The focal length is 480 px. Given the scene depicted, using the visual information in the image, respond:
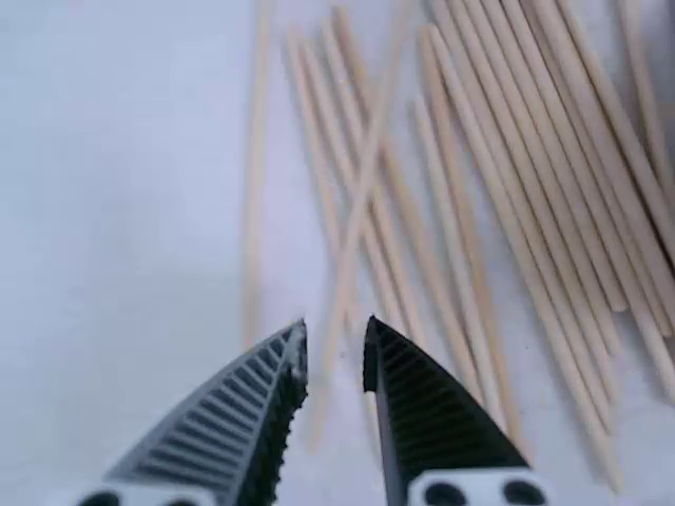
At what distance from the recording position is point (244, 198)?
0.212 m

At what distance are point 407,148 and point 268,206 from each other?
6.5 centimetres

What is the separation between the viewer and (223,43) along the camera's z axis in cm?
21.7

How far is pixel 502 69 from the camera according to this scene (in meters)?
0.182

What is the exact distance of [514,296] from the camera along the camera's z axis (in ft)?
0.592

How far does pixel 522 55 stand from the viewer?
0.185 metres

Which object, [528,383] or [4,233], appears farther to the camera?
[4,233]

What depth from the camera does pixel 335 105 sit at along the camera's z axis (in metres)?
0.201

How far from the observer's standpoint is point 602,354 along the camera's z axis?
0.566 feet

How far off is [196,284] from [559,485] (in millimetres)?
169

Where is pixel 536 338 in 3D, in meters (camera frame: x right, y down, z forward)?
(0.074, 0.032, 0.179)

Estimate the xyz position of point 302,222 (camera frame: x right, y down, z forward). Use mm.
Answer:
(-16, -13, 205)

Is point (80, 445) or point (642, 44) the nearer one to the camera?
point (642, 44)

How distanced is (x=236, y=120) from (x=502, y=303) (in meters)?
0.137

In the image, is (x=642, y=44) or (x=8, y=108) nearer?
(x=642, y=44)

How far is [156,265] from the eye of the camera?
0.223m

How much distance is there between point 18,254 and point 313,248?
0.158 m

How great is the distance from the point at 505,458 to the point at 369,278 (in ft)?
0.388

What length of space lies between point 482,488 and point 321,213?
0.143 metres

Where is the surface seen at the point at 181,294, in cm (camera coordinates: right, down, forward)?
(-7.2, 1.9, 22.0)

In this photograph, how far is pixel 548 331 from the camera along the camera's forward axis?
17.6cm
